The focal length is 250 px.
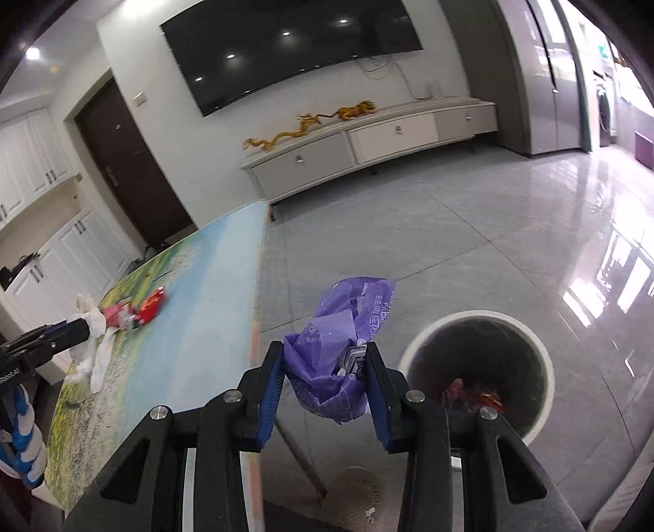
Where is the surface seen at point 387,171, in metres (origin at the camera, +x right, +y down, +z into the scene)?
(0.432, -0.762, 1.525)

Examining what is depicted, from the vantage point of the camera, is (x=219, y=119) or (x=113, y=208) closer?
(x=219, y=119)

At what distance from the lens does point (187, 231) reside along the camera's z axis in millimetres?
2176

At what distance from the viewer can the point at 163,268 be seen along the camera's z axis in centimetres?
43.3

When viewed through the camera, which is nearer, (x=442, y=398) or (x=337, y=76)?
(x=442, y=398)

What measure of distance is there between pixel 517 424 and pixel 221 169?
1.90 metres

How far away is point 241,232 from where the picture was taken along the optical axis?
387 millimetres

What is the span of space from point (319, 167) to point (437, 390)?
51.72 inches

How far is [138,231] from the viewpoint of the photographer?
2.20m

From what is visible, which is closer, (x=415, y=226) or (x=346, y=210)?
(x=415, y=226)

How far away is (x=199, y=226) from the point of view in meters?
1.76

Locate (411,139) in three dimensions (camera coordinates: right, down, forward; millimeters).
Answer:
(553, -913, 1316)

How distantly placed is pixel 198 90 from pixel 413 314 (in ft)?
5.55

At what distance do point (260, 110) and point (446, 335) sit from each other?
1.63 m

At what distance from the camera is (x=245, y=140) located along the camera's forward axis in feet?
4.61

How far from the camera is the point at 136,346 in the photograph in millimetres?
278

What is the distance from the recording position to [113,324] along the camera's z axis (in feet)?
1.07

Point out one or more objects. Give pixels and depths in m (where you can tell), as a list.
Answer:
- round white bin [504, 368]: 0.347 m
- red wrapper [487, 399]: 0.350 m
- purple plastic bag [339, 348]
